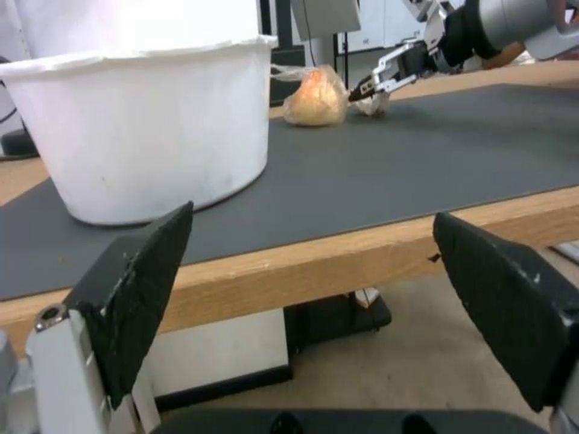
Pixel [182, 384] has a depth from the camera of 108 centimeters.
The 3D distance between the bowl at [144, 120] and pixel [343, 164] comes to 18 centimeters.
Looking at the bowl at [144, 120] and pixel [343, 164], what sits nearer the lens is the bowl at [144, 120].
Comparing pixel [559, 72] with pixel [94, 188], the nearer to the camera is pixel [94, 188].
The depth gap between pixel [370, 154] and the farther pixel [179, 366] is 75 centimeters.
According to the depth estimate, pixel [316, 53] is 276 centimeters from the camera.
